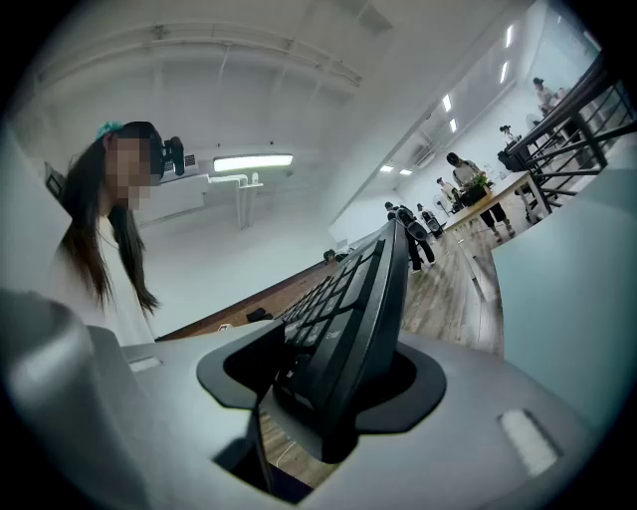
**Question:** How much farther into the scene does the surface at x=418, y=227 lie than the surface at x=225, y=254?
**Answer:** 1.5 ft

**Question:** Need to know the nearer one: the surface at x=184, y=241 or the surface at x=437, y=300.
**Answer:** the surface at x=437, y=300

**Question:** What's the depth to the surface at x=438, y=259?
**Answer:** 9.9 ft

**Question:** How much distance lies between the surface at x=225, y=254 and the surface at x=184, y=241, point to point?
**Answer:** 2.6 ft

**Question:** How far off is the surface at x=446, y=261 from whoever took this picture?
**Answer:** 8.3 ft

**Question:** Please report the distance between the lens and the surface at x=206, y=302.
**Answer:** 6.3 ft

